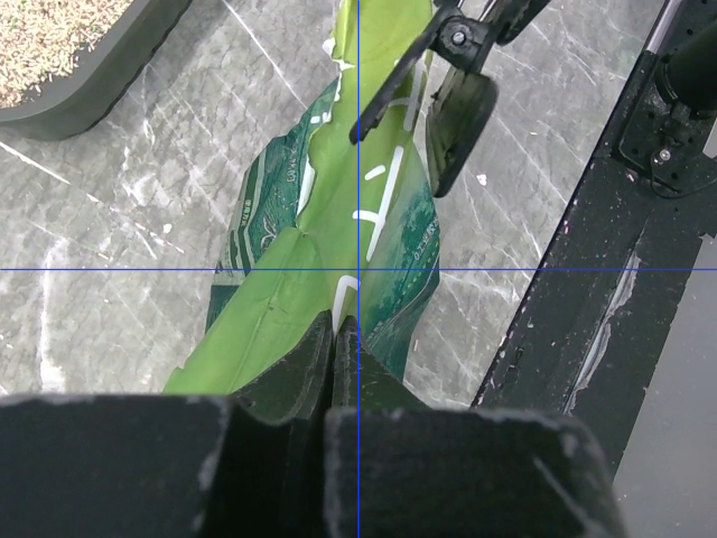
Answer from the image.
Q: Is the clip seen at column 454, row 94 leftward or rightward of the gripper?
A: right
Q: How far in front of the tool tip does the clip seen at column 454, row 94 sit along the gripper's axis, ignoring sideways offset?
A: 2.0 centimetres
